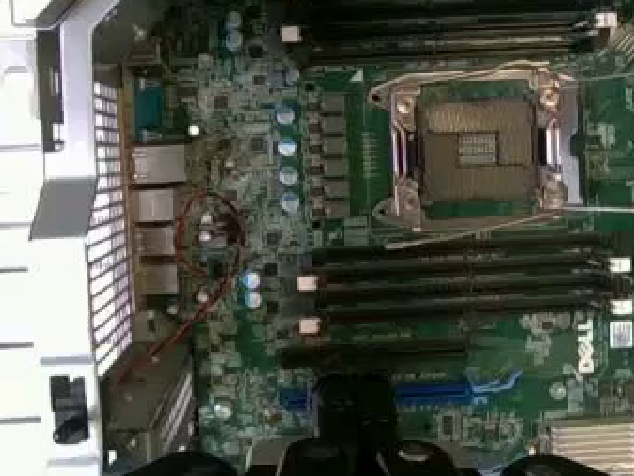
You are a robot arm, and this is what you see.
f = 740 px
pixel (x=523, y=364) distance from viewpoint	37 centimetres
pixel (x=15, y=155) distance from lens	37 centimetres
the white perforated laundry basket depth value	no white perforated laundry basket in view
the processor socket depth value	36 centimetres
